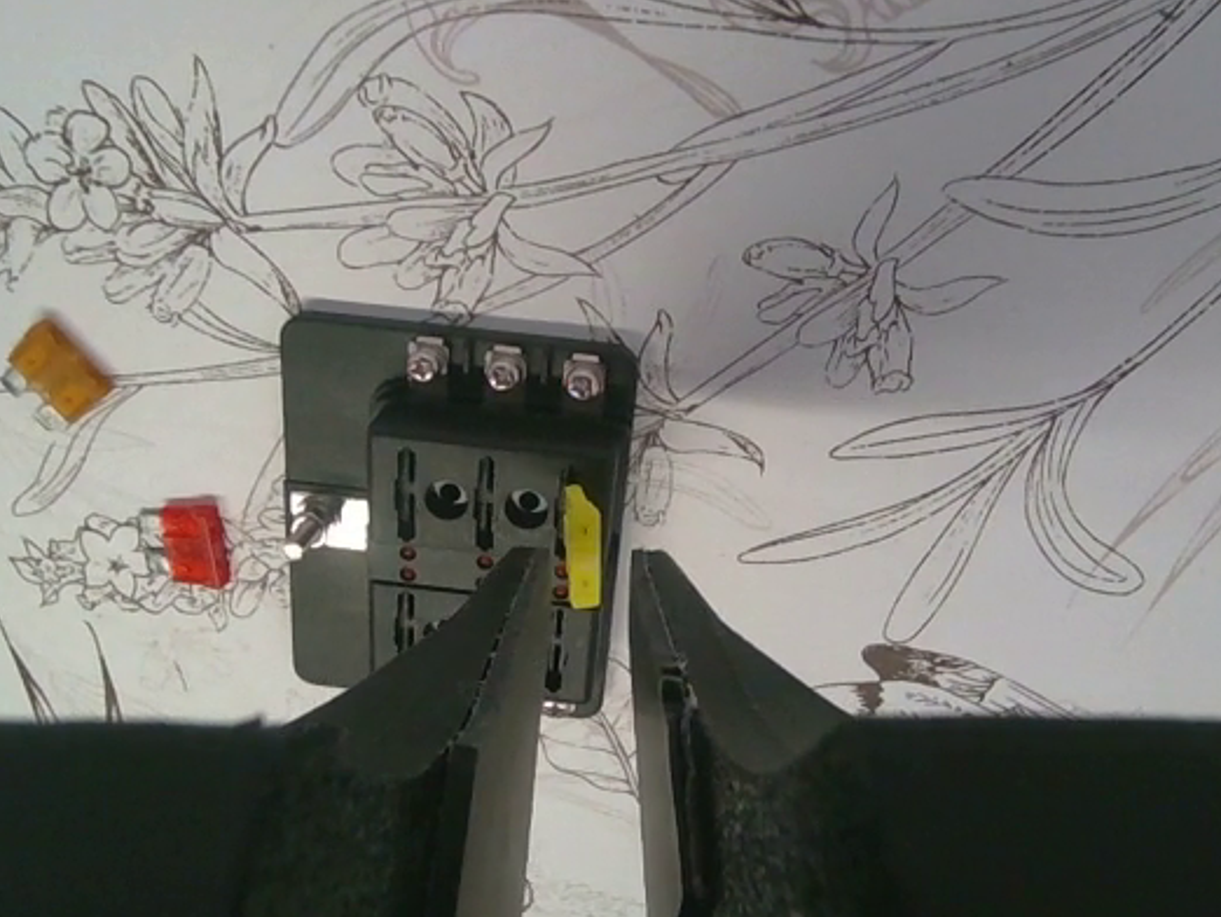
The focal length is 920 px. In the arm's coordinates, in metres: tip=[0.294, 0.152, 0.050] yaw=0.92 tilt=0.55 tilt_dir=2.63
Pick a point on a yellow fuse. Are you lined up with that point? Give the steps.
Yellow fuse: pixel (581, 518)
Spot straight below the gripper: (580, 519)
Offset right in the picture ≈ 0.001 m
Offset up in the picture ≈ 0.001 m
Picture right, in the arm's axes = (cos(yaw), sin(yaw)) = (cos(0.92), sin(0.92)) = (0.606, 0.796)
Picture up, in the arm's axes = (-sin(yaw), cos(yaw)) = (-0.796, 0.606)
Move = offset right × picture right + offset up × picture up = 0.001 × (0.606, 0.796) + 0.001 × (-0.796, 0.606) = (0.000, 0.001) m
Target = tip + move = (0.294, 0.152) + (0.000, 0.001) = (0.294, 0.153) m
Length of the move = √(0.000² + 0.001²) = 0.001 m
Lined up (within 0.02 m)? 0.001 < 0.02, so yes
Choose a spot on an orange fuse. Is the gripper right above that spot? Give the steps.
Orange fuse: pixel (50, 366)
Spot straight below the gripper: (580, 519)
Offset right in the picture ≈ -0.113 m
Offset up in the picture ≈ 0.022 m
Picture right, in the arm's axes = (cos(yaw), sin(yaw)) = (cos(0.92), sin(0.92)) = (0.606, 0.796)
Picture up, in the arm's axes = (-sin(yaw), cos(yaw)) = (-0.796, 0.606)
Move = offset right × picture right + offset up × picture up = -0.113 × (0.606, 0.796) + 0.022 × (-0.796, 0.606) = (-0.086, -0.077) m
Target = tip + move = (0.294, 0.152) + (-0.086, -0.077) = (0.208, 0.075) m
Length of the move = √((-0.086)² + (-0.077)²) = 0.115 m
Lined up (within 0.02 m)? 0.115 ≥ 0.02, so no
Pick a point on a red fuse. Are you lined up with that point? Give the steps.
Red fuse: pixel (185, 548)
Spot straight below the gripper: (580, 519)
Offset right in the picture ≈ -0.090 m
Offset up in the picture ≈ -0.019 m
Picture right, in the arm's axes = (cos(yaw), sin(yaw)) = (cos(0.92), sin(0.92)) = (0.606, 0.796)
Picture up, in the arm's axes = (-sin(yaw), cos(yaw)) = (-0.796, 0.606)
Move = offset right × picture right + offset up × picture up = -0.090 × (0.606, 0.796) + (-0.019) × (-0.796, 0.606) = (-0.039, -0.083) m
Target = tip + move = (0.294, 0.152) + (-0.039, -0.083) = (0.255, 0.069) m
Length of the move = √((-0.039)² + (-0.083)²) = 0.092 m
Lined up (within 0.02 m)? 0.092 ≥ 0.02, so no
